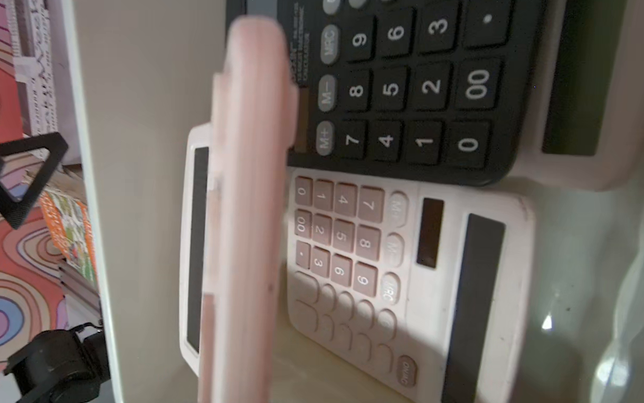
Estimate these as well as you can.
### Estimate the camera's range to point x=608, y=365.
7.6 inches

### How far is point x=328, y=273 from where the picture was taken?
9.5 inches

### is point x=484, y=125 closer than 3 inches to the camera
No

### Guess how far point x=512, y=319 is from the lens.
6.9 inches

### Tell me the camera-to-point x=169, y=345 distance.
7.5 inches

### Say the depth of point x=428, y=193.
7.7 inches

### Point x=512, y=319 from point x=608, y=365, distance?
2.2 inches

